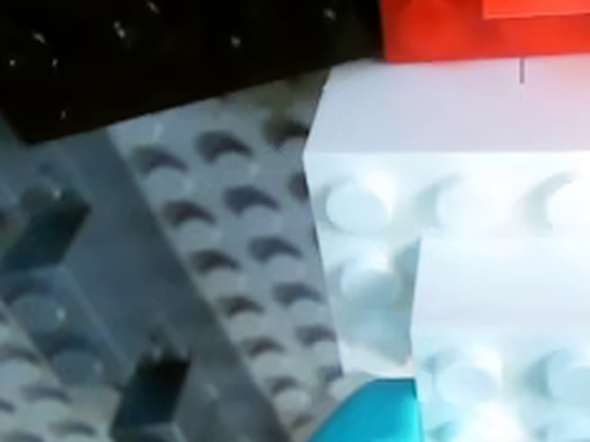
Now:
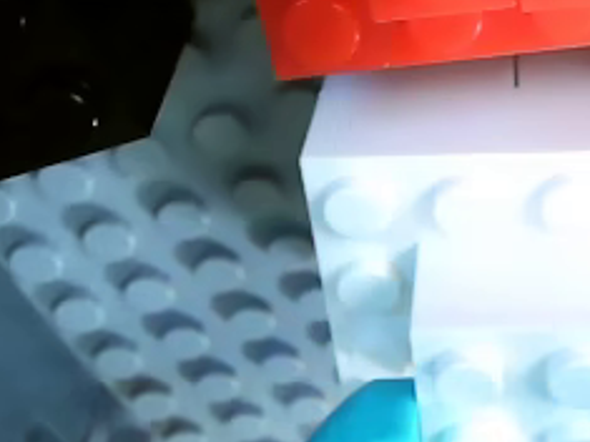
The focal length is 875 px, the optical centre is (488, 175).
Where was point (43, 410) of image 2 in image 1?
[163, 314]
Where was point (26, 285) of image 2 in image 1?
[155, 202]
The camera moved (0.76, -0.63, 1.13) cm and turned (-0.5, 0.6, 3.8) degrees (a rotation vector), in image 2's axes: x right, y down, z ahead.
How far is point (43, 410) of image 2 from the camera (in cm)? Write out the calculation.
Match in image 1: (163, 314)
Lens distortion: small
With the camera's turn undone = (163, 314) rotated by (0.5, -0.6, -3.8) degrees = (163, 328)
Disparity in x = 163 - 43 = 120 px
Pixels from centre = 163 - 488 = -325 px
Depth = (focal length * move right - pixels from centre * move ahead) / disparity = (875 * 0.76 - (-325) * 1.13) / 120 = (665 - (-367.25)) / 120 = 1032.25 / 120 = 8.6 cm
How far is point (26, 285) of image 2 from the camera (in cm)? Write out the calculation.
Match in image 1: (155, 202)
Lens distortion: small
With the camera's turn undone = (155, 202) rotated by (0.5, -0.6, -3.8) degrees = (147, 217)
Disparity in x = 147 - 26 = 121 px
Pixels from centre = 147 - 488 = -341 px
Depth = (focal length * move right - pixels from centre * move ahead) / disparity = (875 * 0.76 - (-341) * 1.13) / 121 = (665 - (-385.33)) / 121 = 1050.33 / 121 = 8.7 cm
